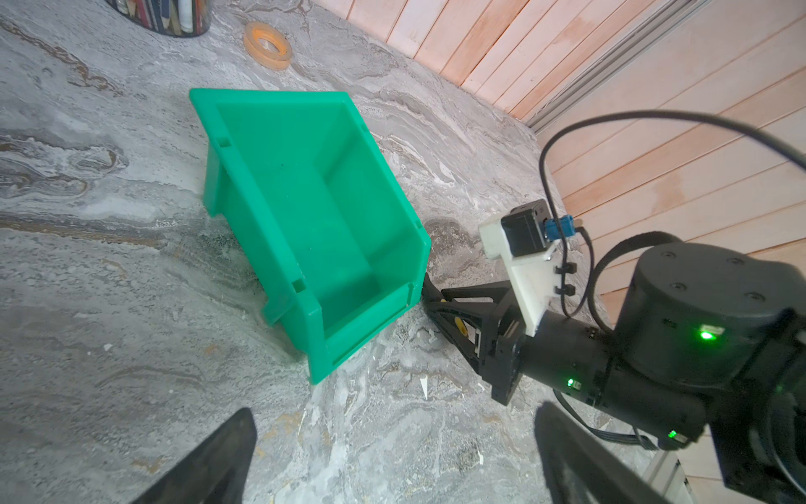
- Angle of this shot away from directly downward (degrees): 43 degrees
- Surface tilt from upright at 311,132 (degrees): 5 degrees
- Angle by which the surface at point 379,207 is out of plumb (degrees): 3 degrees
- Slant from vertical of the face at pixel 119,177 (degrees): 90 degrees
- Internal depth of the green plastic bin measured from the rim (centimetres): 7.8 cm
